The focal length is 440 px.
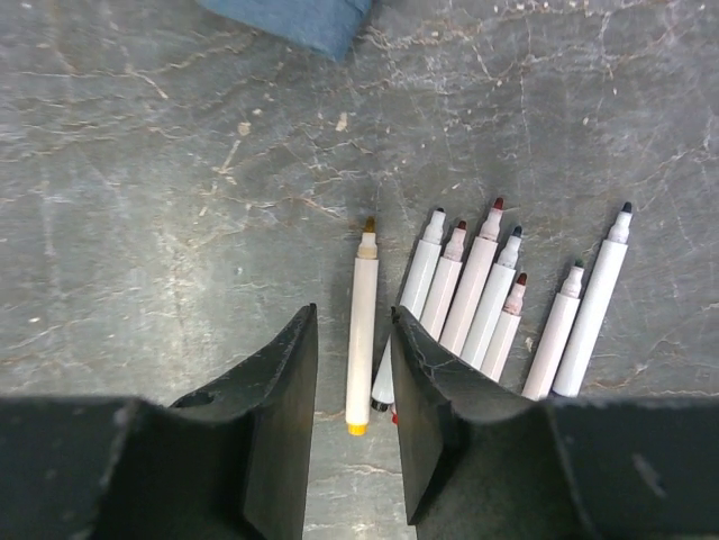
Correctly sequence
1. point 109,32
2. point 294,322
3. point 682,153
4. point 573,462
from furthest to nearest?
point 682,153 → point 109,32 → point 294,322 → point 573,462

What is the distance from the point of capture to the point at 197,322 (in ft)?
0.570

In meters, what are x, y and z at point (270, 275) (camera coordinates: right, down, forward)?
(-0.035, 0.001, 0.173)

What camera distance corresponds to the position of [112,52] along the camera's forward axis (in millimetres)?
155

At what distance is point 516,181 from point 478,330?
0.061 m

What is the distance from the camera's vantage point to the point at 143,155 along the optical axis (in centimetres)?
16.2

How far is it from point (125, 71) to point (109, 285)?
7.9 centimetres

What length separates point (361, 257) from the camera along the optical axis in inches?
6.72

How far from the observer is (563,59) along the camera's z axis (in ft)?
0.546

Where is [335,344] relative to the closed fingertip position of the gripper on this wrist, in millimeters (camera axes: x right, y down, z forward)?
(-8, 13, 30)

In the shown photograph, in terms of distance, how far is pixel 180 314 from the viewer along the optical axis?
17.3 cm

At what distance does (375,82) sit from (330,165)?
0.115 ft

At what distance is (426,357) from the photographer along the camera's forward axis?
0.099 metres

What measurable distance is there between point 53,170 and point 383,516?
0.195m

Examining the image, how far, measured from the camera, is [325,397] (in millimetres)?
183

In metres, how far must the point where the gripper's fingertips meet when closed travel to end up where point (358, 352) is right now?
0.032

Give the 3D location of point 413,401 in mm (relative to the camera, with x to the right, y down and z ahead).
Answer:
(11, 26, 87)

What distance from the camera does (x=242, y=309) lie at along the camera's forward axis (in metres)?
0.174

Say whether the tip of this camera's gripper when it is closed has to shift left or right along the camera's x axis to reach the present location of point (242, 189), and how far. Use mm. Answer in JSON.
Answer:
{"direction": "left", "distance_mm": 43}

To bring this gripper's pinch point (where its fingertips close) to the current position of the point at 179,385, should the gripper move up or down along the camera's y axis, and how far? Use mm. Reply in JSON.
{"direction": "down", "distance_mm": 29}

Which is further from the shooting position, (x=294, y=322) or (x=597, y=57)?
(x=597, y=57)

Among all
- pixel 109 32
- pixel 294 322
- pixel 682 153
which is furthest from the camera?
pixel 682 153

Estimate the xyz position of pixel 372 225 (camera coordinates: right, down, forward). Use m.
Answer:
(0.005, -0.018, 0.170)

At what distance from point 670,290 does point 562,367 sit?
5.8cm

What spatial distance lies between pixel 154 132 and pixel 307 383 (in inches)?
4.51

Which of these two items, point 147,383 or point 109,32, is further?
point 147,383
